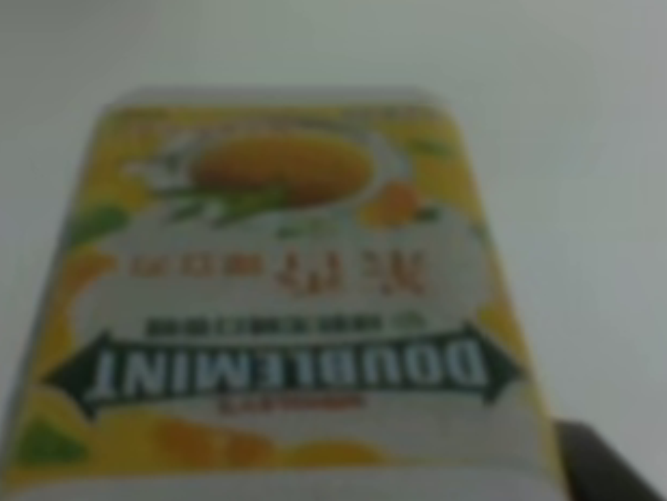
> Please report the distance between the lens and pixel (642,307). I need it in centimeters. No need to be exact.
29 centimeters
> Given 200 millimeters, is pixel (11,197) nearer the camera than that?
no
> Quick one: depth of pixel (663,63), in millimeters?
276 millimeters
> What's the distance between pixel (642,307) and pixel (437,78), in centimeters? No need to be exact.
7 centimeters
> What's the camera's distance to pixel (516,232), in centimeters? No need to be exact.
29 centimeters
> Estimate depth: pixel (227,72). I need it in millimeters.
282 millimeters
